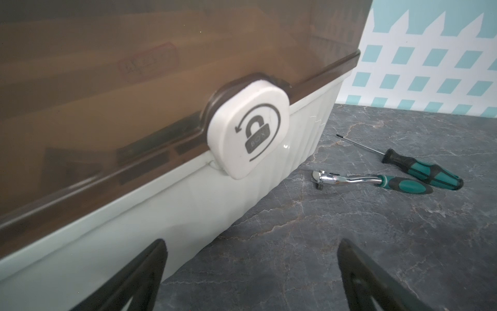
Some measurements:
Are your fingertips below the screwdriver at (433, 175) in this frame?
yes
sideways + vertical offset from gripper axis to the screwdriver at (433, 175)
right by 9.6 inches / down by 1.7 inches
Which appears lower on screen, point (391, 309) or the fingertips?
point (391, 309)
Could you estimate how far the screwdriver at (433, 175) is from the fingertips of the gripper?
around 11.1 inches
